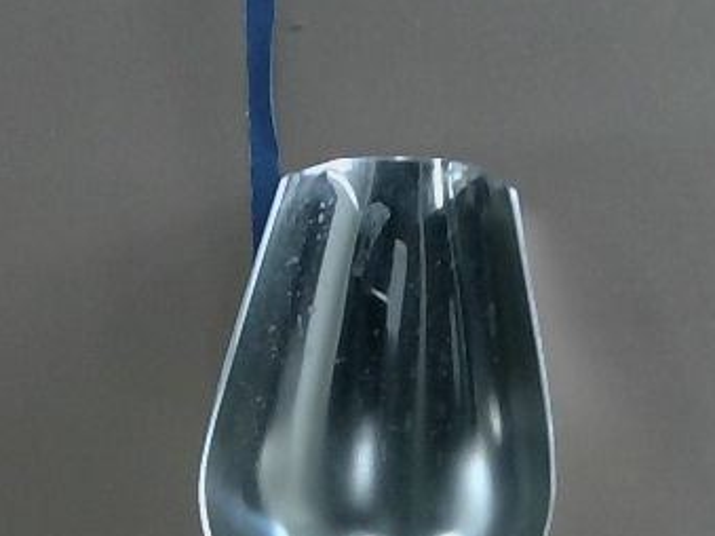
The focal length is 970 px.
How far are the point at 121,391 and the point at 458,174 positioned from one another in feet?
0.429

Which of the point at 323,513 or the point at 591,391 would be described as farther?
the point at 591,391

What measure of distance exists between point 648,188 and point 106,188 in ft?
0.571

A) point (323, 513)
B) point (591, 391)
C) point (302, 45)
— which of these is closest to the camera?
point (323, 513)

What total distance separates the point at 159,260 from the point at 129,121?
0.047 metres

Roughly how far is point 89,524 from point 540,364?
15.7 centimetres

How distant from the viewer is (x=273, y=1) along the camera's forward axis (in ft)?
1.059

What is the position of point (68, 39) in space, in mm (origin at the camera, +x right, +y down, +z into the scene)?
(-96, -76, 332)

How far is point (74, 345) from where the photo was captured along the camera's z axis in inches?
12.76

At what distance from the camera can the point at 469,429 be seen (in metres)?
0.278

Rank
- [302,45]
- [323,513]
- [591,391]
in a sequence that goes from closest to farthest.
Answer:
[323,513] → [591,391] → [302,45]

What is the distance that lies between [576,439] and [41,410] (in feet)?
0.576

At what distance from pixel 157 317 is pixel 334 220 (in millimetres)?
71

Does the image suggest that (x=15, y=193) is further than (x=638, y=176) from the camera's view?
Yes

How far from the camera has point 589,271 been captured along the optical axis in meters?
0.301

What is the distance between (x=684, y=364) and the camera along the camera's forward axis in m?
0.295

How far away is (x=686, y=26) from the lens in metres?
0.303

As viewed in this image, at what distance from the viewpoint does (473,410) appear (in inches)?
11.01

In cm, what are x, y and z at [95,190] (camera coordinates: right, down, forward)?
(-8.6, -2.5, 32.7)

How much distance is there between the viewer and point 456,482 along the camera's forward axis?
0.903ft

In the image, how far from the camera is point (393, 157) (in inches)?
12.20

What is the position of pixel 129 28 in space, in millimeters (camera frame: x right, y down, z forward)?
(-75, -78, 329)
